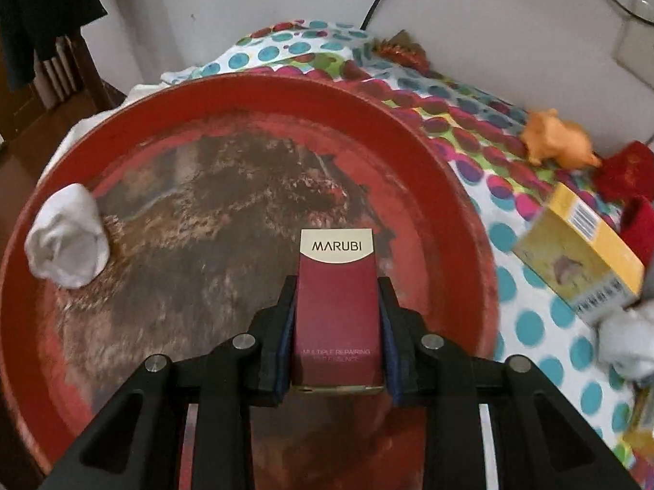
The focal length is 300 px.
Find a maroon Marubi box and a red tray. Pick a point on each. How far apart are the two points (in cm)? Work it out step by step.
Maroon Marubi box: pixel (337, 307), depth ≈ 9.0 cm
Red tray: pixel (465, 220), depth ≈ 14.8 cm
Difference across the image ≈ 7.2 cm
Depth difference = 14.8 - 9.0 = 5.8 cm
Straight-line distance = sqrt(difference across the image^2 + depth difference^2) = sqrt(7.2^2 + 5.8^2) = 9.2 cm
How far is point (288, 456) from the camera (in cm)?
10.5
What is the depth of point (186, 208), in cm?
19.2
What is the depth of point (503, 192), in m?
0.209
